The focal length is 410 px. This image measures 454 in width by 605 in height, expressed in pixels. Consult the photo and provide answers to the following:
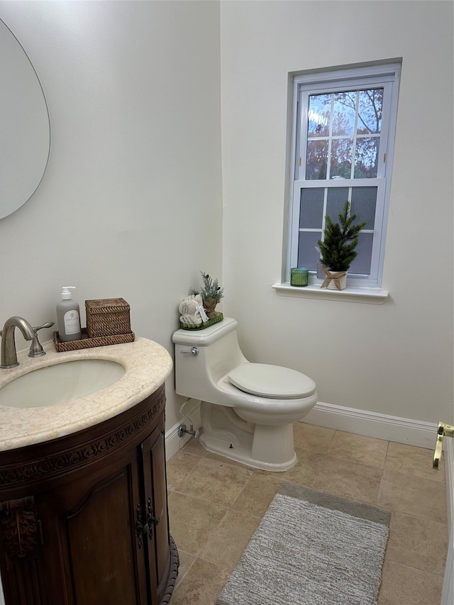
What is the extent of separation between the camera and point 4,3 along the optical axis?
1.17m

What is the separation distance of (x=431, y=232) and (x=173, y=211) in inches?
53.3

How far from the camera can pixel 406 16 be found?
2.00 meters

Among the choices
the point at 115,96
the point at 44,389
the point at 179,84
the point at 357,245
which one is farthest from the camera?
the point at 357,245

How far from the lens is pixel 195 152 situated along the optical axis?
226cm

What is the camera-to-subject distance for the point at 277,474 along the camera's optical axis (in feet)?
6.95

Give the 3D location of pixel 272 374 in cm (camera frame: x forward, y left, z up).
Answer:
(220, -24, -39)

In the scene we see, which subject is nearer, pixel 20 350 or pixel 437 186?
pixel 20 350

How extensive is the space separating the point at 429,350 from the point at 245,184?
4.75 feet

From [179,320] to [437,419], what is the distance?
5.17 ft

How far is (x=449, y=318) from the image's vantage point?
7.14ft

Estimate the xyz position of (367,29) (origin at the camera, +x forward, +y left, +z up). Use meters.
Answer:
(2.09, -0.72, 1.40)

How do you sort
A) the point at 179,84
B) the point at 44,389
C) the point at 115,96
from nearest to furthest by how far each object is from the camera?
the point at 44,389 < the point at 115,96 < the point at 179,84

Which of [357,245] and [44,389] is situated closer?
[44,389]

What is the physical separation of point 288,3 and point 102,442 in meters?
2.41

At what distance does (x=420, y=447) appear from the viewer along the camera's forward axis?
2.37 metres

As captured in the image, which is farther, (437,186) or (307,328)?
(307,328)

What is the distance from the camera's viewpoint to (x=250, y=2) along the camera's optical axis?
2.29 meters

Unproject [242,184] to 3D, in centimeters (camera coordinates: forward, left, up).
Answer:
(254, -10, 74)

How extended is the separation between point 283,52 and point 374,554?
2.52m

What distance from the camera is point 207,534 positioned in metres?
1.73

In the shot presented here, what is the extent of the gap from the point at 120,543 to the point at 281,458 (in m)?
1.24

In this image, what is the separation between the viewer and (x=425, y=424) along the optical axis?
2348 mm
